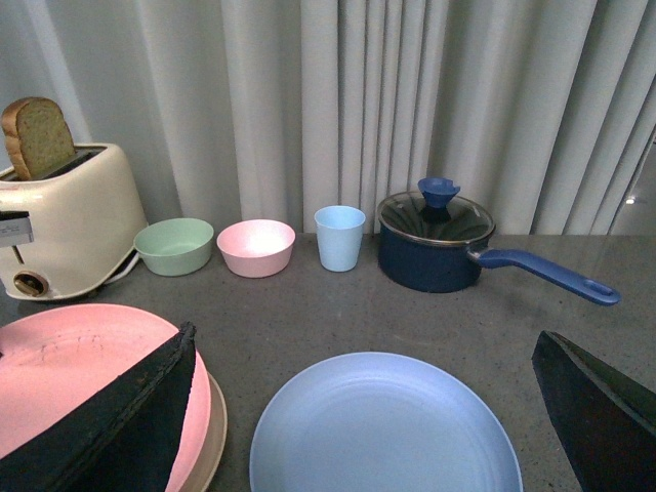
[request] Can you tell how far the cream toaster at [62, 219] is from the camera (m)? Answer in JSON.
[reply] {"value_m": 0.488}
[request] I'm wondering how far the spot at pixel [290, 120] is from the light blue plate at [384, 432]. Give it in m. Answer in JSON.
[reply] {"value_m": 0.483}
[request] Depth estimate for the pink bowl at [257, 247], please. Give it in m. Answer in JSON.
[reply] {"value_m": 0.656}
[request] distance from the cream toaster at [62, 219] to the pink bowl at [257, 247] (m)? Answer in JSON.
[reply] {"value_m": 0.270}
